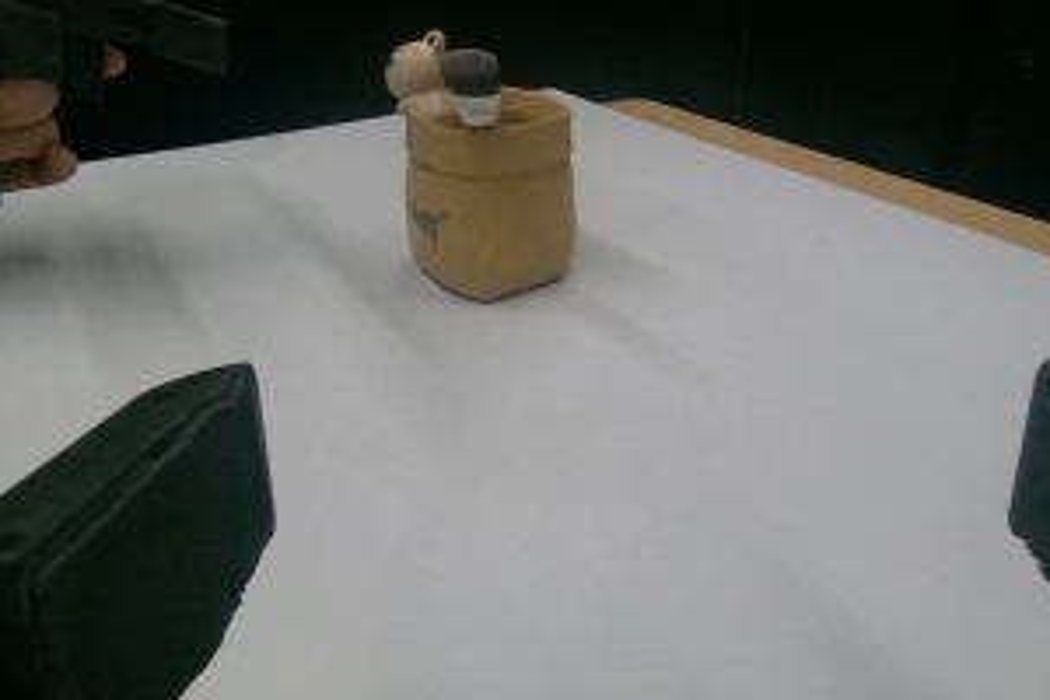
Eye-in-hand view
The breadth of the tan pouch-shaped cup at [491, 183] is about 73 millimetres.
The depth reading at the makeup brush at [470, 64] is 269 millimetres.
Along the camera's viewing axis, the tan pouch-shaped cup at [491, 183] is 314 millimetres out.
